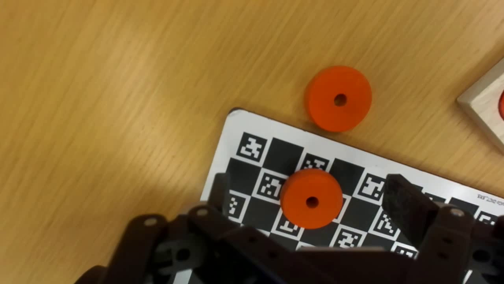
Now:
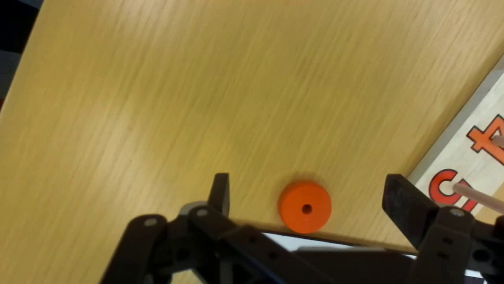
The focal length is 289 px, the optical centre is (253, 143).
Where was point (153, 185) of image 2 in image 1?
[157, 43]
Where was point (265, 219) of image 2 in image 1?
[286, 111]
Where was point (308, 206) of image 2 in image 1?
[343, 99]
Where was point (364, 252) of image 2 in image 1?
on the gripper
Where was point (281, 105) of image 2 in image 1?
out of view
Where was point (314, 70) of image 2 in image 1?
out of view
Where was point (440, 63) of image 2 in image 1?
out of view
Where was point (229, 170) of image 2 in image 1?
[252, 38]
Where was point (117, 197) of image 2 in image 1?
[113, 53]
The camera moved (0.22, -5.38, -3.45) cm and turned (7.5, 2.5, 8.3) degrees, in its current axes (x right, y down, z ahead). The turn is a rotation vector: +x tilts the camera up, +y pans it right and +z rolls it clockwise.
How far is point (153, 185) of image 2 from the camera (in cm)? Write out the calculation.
In image 1: (157, 43)
Lens distortion: small
Corrected for the turn = (157, 43) rotated by (-7.5, -2.5, -8.3) degrees = (136, 98)
Parallax in y = 98 - 185 = -87 px
Pixels from centre = 98 - 143 = -45 px
Depth = (focal length * move down - pixels from centre * move ahead) / parallax = (289 * (-5.38) - (-45) * (-3.45)) / (-87) = (-1554.82 - 155.25) / (-87) = -1710.07 / (-87) = 19.7 cm
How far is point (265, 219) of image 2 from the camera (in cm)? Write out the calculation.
In image 1: (286, 111)
Lens distortion: small
Corrected for the turn = (286, 111) rotated by (-7.5, -2.5, -8.3) degrees = (271, 145)
Parallax in y = 145 - 219 = -74 px
Pixels from centre = 145 - 143 = 2 px
Depth = (focal length * move down - pixels from centre * move ahead) / parallax = (289 * (-5.38) - 2 * (-3.45)) / (-74) = (-1554.82 - (-6.9)) / (-74) = -1547.92 / (-74) = 20.9 cm
